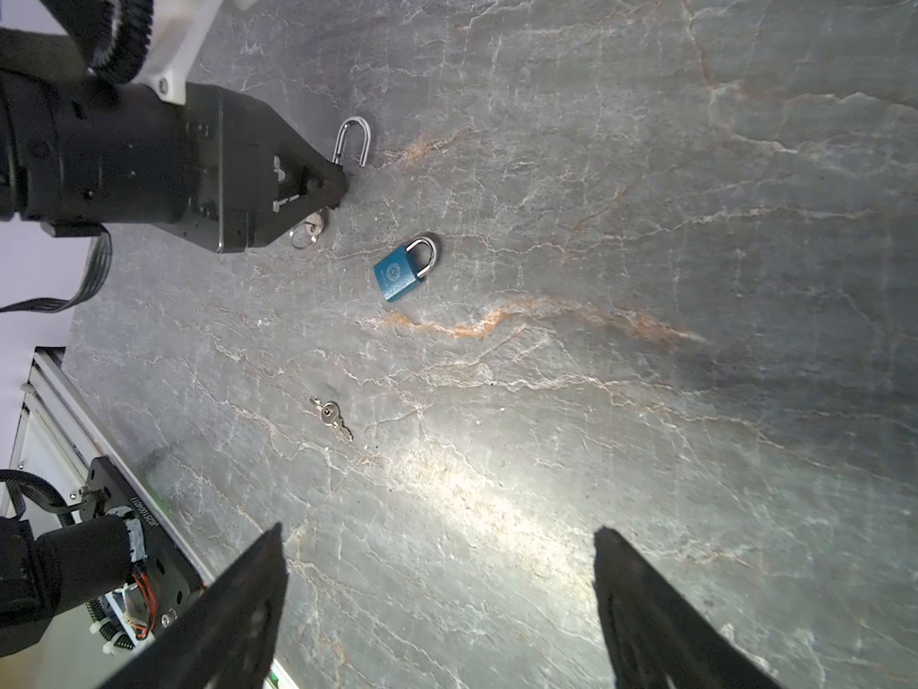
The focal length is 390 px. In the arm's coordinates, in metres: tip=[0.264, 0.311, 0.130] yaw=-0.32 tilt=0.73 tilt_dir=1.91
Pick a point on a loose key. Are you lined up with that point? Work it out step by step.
Loose key: at (334, 415)
Going straight down, the gripper lands at: (546, 455)
Offset right in the image ≈ -0.143 m
Offset up in the image ≈ 0.013 m
Image right, in the arm's axes = (cos(yaw), sin(yaw)) = (cos(-0.32), sin(-0.32)) = (0.949, -0.315)
Image up, in the arm's axes = (-sin(yaw), cos(yaw)) = (0.315, 0.949)
Move = offset right * image right + offset up * image up = -0.143 * (0.949, -0.315) + 0.013 * (0.315, 0.949) = (-0.132, 0.057) m
New position = tip + move = (0.264, 0.311) + (-0.132, 0.057) = (0.132, 0.368) m
Distance to move = sqrt((-0.132)^2 + 0.057^2) = 0.144 m
Lined up (within 0.02 m)? 0.144 >= 0.02, so no
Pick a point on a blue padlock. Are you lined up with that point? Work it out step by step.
Blue padlock: at (401, 271)
Going straight down, the gripper lands at: (546, 455)
Offset right in the image ≈ -0.080 m
Offset up in the image ≈ 0.097 m
Image right, in the arm's axes = (cos(yaw), sin(yaw)) = (cos(-0.32), sin(-0.32)) = (0.949, -0.315)
Image up, in the arm's axes = (-sin(yaw), cos(yaw)) = (0.315, 0.949)
Move = offset right * image right + offset up * image up = -0.080 * (0.949, -0.315) + 0.097 * (0.315, 0.949) = (-0.045, 0.117) m
New position = tip + move = (0.264, 0.311) + (-0.045, 0.117) = (0.219, 0.428) m
Distance to move = sqrt((-0.045)^2 + 0.117^2) = 0.125 m
Lined up (within 0.02 m)? 0.125 >= 0.02, so no
